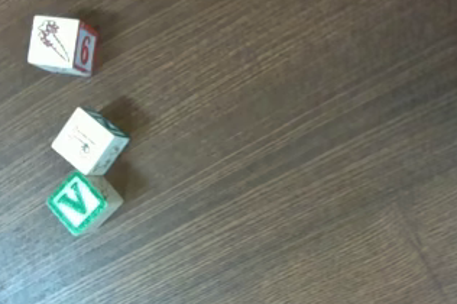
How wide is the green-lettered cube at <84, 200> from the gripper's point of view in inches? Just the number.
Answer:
1.4
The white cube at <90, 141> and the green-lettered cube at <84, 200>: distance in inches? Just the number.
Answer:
1.4
